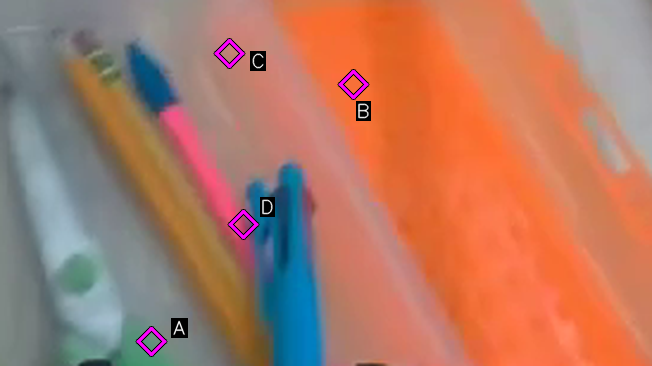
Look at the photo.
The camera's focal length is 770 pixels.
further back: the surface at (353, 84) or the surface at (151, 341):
the surface at (353, 84)
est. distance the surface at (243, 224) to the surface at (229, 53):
0.062 meters
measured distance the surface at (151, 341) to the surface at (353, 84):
0.144 meters
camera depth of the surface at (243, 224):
0.231 meters
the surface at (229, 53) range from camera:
0.259 meters
